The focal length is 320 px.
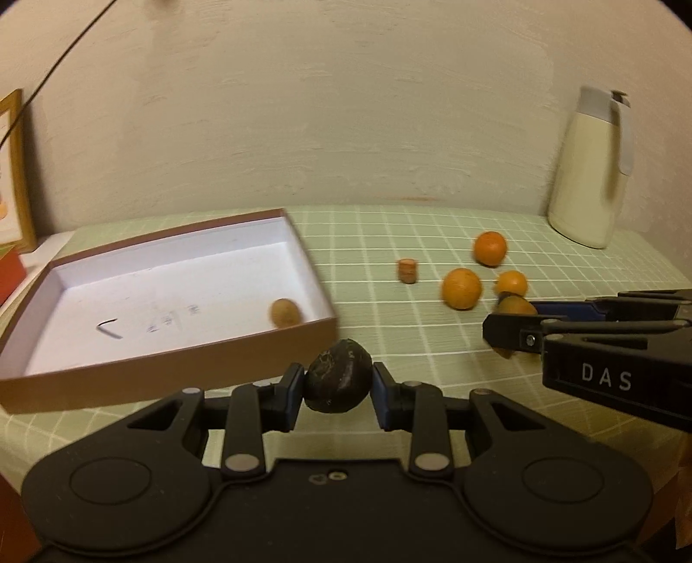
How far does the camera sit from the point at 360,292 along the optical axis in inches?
12.51

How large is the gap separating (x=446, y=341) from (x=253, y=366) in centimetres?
15.8

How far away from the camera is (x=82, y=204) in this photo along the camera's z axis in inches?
18.62

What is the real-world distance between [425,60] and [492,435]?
0.510 m

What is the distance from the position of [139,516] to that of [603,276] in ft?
1.720

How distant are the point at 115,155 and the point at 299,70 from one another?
35.4cm

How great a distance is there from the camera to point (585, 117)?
1.100ft

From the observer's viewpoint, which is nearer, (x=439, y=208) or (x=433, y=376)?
(x=433, y=376)

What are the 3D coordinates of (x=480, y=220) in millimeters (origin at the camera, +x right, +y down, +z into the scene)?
(224, -117, 472)

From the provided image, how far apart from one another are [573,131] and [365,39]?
0.362m

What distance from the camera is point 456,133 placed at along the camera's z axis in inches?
17.88

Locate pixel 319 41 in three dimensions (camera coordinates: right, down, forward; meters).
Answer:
(-0.030, -0.369, 0.366)

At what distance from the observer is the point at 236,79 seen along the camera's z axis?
1.283 ft

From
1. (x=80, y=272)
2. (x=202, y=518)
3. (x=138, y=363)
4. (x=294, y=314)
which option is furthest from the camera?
(x=80, y=272)

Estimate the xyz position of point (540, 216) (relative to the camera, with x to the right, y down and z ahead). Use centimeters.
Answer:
(37.8, -14.5, 51.1)

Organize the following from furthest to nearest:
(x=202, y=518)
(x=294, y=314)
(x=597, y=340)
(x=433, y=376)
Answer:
1. (x=294, y=314)
2. (x=433, y=376)
3. (x=597, y=340)
4. (x=202, y=518)

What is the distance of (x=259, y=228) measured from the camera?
374 millimetres

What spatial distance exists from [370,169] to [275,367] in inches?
14.98

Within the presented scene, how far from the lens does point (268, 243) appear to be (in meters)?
0.387

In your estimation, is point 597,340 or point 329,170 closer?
point 597,340

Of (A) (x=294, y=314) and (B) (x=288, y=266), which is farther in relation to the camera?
(B) (x=288, y=266)

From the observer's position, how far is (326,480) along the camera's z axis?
0.057 m

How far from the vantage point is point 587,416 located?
0.595 ft
